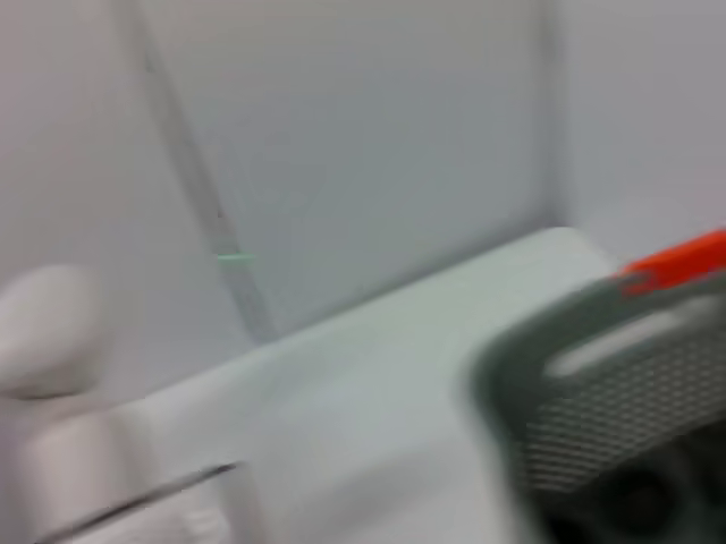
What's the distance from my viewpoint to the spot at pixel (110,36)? 0.56 m
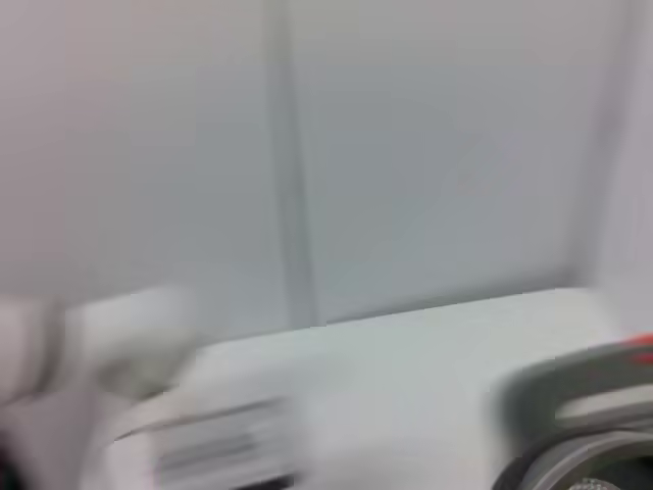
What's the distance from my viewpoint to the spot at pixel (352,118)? 0.66 m
